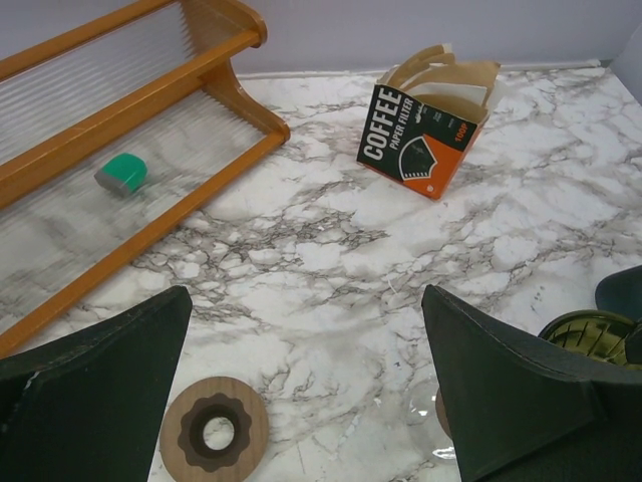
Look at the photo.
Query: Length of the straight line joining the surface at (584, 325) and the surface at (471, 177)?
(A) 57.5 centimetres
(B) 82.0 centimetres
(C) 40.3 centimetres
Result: (C) 40.3 centimetres
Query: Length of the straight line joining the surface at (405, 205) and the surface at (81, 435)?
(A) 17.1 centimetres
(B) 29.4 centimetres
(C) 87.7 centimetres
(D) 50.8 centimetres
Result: (D) 50.8 centimetres
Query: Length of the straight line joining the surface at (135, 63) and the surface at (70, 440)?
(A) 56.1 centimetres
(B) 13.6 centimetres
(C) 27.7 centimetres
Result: (A) 56.1 centimetres
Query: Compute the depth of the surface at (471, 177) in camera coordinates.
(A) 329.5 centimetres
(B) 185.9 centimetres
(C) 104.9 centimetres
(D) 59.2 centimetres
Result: (D) 59.2 centimetres
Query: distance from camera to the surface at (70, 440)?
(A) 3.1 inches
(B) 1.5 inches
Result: (A) 3.1 inches
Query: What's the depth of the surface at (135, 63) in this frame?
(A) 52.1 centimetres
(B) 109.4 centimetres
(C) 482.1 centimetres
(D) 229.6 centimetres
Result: (A) 52.1 centimetres
